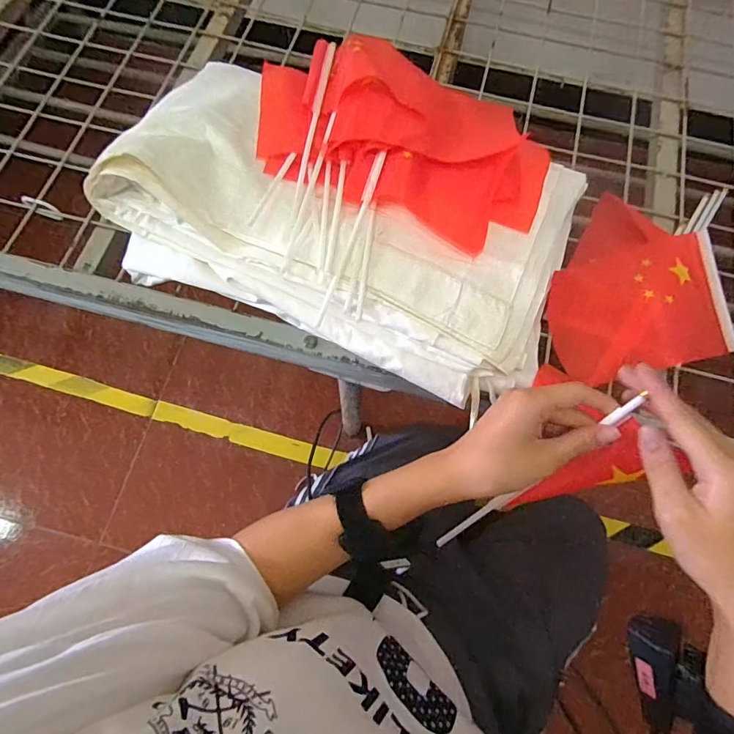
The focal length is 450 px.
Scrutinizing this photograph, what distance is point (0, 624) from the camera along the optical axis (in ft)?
0.75

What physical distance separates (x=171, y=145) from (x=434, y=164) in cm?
24.6

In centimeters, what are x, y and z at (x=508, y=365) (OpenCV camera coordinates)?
(12.6, -0.1, 39.9)

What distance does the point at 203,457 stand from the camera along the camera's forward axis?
2.824 ft

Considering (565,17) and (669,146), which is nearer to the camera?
(669,146)

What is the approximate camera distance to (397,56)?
1.716 ft

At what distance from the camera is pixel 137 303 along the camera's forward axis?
0.47 meters

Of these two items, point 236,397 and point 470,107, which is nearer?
point 470,107

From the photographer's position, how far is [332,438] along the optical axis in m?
0.89

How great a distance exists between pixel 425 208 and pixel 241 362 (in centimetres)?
59.6

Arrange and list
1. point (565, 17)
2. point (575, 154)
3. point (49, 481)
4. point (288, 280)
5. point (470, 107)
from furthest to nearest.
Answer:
point (49, 481) → point (565, 17) → point (575, 154) → point (470, 107) → point (288, 280)

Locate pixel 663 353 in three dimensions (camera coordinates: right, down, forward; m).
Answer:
(0.297, -0.014, 0.451)

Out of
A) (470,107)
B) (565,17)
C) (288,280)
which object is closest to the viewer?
(288,280)

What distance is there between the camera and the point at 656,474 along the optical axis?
279 millimetres

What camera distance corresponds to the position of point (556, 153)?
1.833ft

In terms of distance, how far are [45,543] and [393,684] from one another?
77.3 cm

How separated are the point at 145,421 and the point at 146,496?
0.14 metres

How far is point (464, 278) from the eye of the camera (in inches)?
16.23

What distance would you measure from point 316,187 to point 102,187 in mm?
198

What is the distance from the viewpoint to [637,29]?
25.08 inches

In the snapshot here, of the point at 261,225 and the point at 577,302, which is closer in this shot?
the point at 261,225

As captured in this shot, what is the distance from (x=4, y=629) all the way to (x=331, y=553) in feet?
0.62

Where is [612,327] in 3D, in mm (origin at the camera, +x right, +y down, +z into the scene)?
(256, -42, 470)
